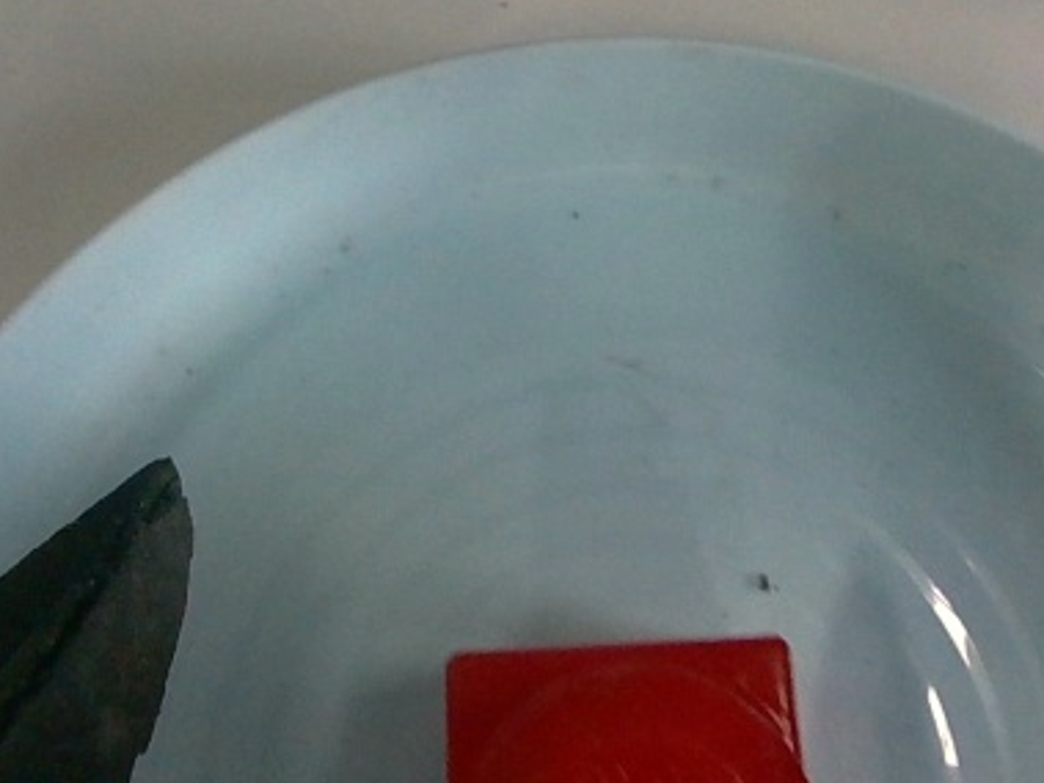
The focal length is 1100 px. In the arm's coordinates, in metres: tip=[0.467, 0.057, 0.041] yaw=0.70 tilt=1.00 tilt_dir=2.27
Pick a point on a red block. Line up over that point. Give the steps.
Red block: at (634, 765)
Going straight down, the gripper lands at: (628, 576)
Offset right in the picture ≈ -0.002 m
Offset up in the picture ≈ -0.023 m
Picture right, in the arm's axes = (cos(yaw), sin(yaw)) = (cos(0.70), sin(0.70)) = (0.765, 0.644)
Picture up, in the arm's axes = (-sin(yaw), cos(yaw)) = (-0.644, 0.765)
Move = offset right × picture right + offset up × picture up = -0.002 × (0.765, 0.644) + (-0.023) × (-0.644, 0.765) = (0.013, -0.019) m
Target = tip + move = (0.467, 0.057) + (0.013, -0.019) = (0.480, 0.038) m
Length of the move = √(0.013² + (-0.019)²) = 0.023 m
Lined up before moving (within 0.02 m)? 0.023 ≥ 0.02, so no
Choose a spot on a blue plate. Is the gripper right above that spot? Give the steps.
Blue plate: at (610, 288)
Going straight down, the gripper lands at: (628, 576)
Offset right in the picture ≈ -0.002 m
Offset up in the picture ≈ 0.037 m
Picture right, in the arm's axes = (cos(yaw), sin(yaw)) = (cos(0.70), sin(0.70)) = (0.765, 0.644)
Picture up, in the arm's axes = (-sin(yaw), cos(yaw)) = (-0.644, 0.765)
Move = offset right × picture right + offset up × picture up = -0.002 × (0.765, 0.644) + 0.037 × (-0.644, 0.765) = (-0.025, 0.027) m
Target = tip + move = (0.467, 0.057) + (-0.025, 0.027) = (0.442, 0.084) m
Length of the move = √((-0.025)² + 0.027²) = 0.037 m
Lined up (within 0.02 m)? 0.037 ≥ 0.02, so no
